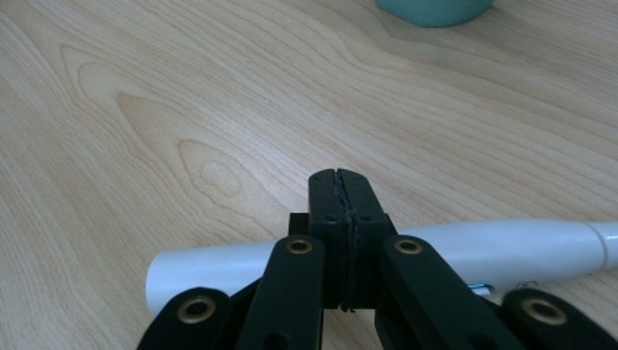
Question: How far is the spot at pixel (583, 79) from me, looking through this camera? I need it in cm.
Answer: Approx. 14.6 centimetres

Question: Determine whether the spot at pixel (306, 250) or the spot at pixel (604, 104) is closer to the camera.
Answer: The spot at pixel (306, 250)

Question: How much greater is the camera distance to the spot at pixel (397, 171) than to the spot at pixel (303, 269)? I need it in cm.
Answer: Approx. 7.4 centimetres

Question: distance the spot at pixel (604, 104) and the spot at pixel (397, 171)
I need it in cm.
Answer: Approx. 9.7 centimetres

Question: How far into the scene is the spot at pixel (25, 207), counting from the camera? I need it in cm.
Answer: Approx. 15.5 centimetres

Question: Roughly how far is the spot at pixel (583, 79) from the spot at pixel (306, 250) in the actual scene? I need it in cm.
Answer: Approx. 16.0 centimetres

